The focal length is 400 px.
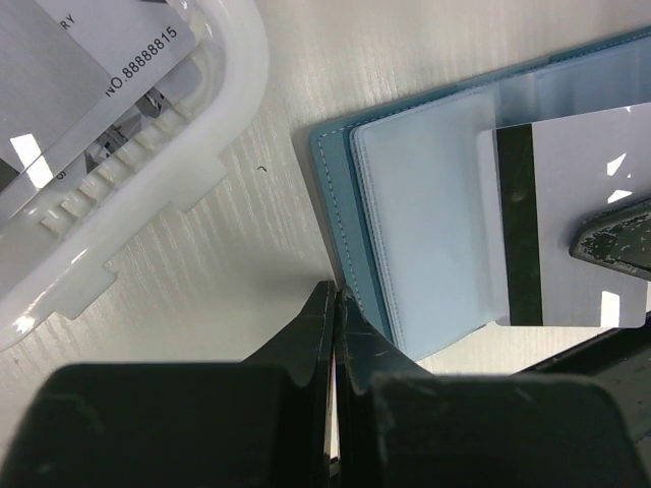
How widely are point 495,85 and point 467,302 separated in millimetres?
84

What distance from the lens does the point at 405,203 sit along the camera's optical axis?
14.3 cm

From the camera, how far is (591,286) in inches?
5.79

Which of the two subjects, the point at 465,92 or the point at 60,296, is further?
the point at 465,92

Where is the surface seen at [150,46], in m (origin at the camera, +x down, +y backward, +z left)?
(-0.052, -0.103, 0.047)

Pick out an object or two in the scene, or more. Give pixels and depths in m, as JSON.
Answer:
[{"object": "credit card", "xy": [570, 225], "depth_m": 0.142}, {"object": "white tray", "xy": [203, 132], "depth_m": 0.086}, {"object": "open card holder", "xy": [331, 193], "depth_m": 0.139}]

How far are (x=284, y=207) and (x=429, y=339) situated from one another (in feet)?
0.27

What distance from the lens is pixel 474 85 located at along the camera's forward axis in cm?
14.3

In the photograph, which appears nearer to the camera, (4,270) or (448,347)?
(4,270)

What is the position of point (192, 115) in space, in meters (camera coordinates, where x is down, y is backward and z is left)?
(-0.039, -0.119, 0.042)

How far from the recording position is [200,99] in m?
0.12

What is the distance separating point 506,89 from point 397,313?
93 mm

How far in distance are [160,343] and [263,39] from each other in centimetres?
10.4

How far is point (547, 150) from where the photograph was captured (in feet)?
0.44

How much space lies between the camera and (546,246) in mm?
147

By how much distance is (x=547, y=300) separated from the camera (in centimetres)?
15.5

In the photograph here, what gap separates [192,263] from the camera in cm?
13.3
